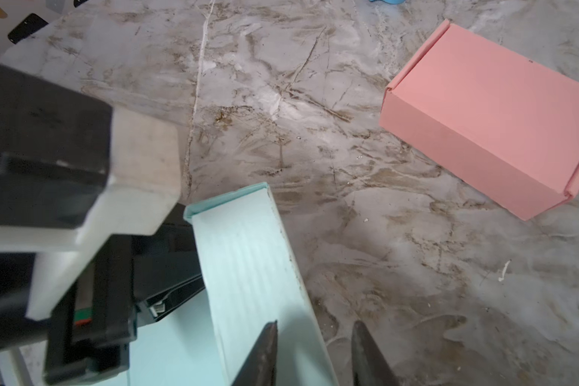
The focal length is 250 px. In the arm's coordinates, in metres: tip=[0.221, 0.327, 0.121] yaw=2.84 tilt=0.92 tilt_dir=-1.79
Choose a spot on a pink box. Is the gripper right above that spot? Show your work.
Pink box: pixel (498, 117)
Where the gripper would land: (314, 334)
Offset right in the picture ~ 0.142 m
Offset up in the picture ~ 0.139 m
Picture right, in the arm's axes = (cos(yaw), sin(yaw)) = (cos(2.84), sin(2.84)) = (-0.955, 0.297)
Picture up, in the arm's axes = (-sin(yaw), cos(yaw)) = (-0.297, -0.955)
Move = offset right * picture right + offset up * picture up = 0.142 * (-0.955, 0.297) + 0.139 * (-0.297, -0.955) = (-0.177, -0.091) m
Goal = tip + move = (0.221, 0.327) + (-0.177, -0.091) = (0.044, 0.236) m
Distance to move = sqrt((-0.177)**2 + (-0.091)**2) = 0.199 m
Lined up (within 0.02 m)? 0.199 >= 0.02, so no
